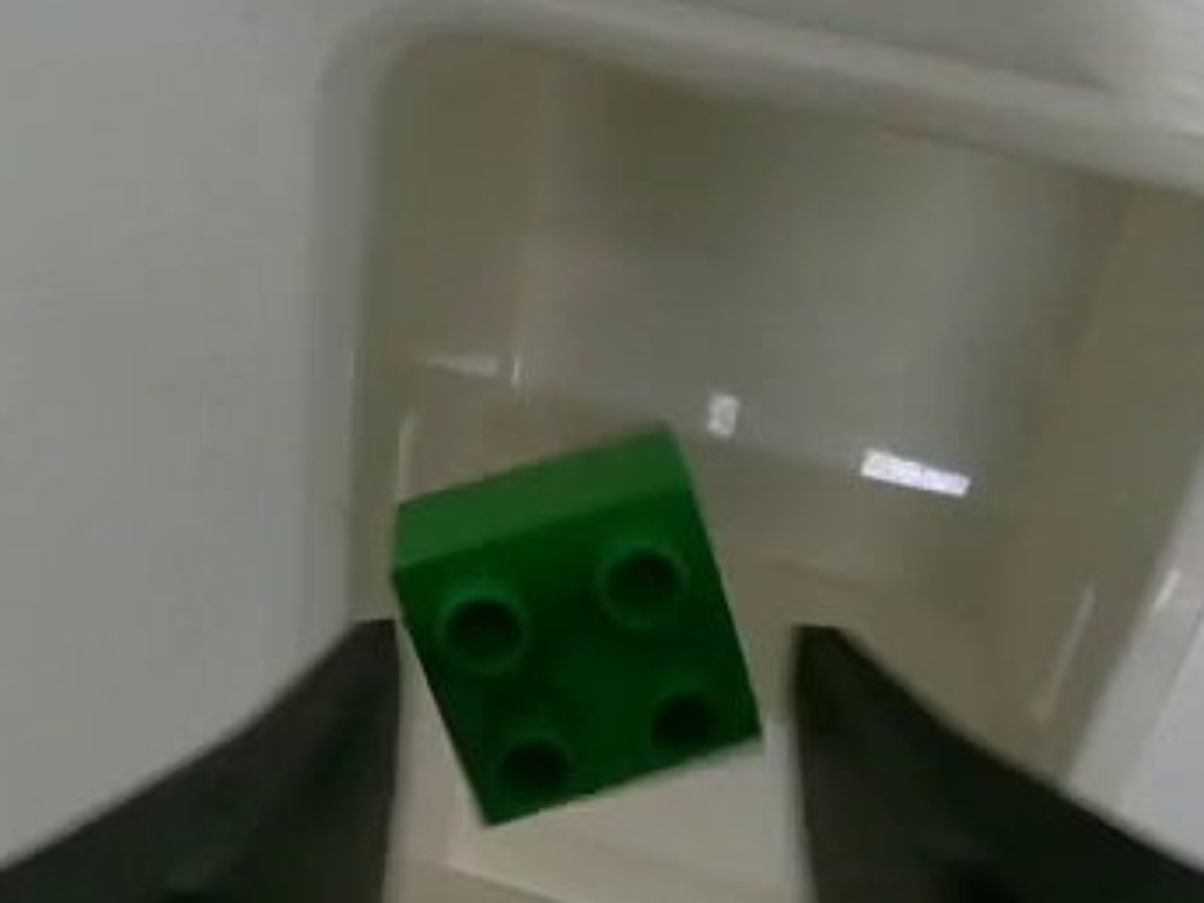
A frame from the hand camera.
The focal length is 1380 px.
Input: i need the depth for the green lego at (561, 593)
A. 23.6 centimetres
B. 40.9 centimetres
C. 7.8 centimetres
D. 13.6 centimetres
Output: D.
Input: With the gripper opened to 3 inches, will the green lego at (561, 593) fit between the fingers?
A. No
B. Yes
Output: B.
